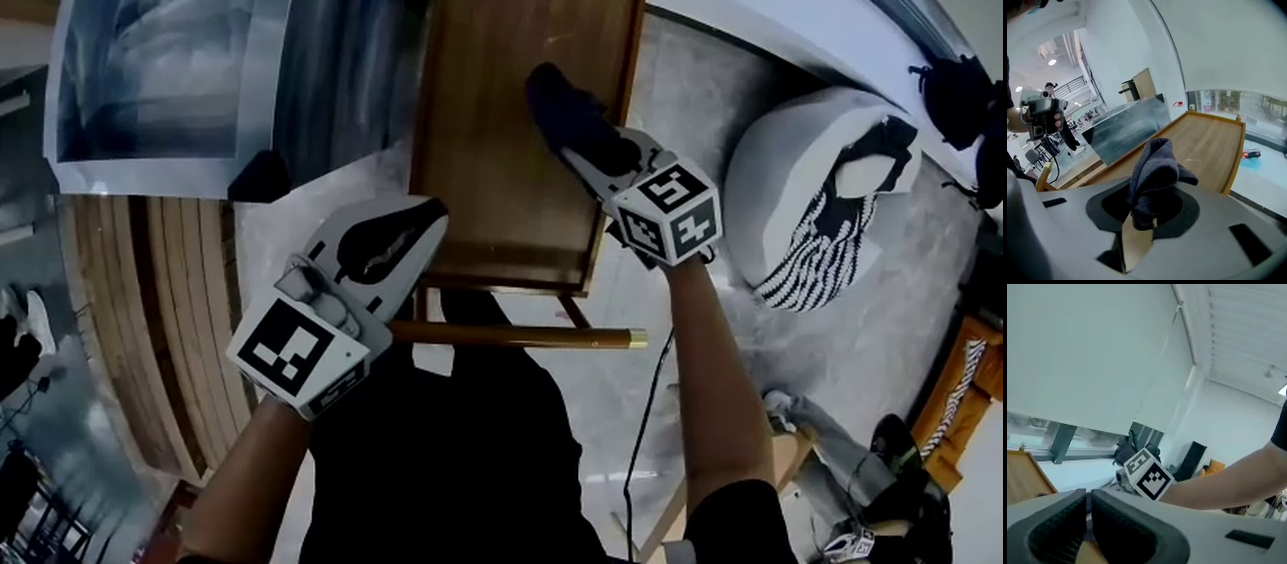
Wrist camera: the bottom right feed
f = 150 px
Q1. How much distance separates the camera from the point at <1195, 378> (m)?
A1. 3.606 metres

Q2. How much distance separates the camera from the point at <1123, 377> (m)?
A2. 1.302 metres

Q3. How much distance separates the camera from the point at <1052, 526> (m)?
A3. 0.058 metres

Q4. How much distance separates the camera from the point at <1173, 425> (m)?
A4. 3.591 metres

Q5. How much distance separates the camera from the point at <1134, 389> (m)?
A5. 1.541 metres

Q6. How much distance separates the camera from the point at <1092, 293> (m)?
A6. 0.707 metres

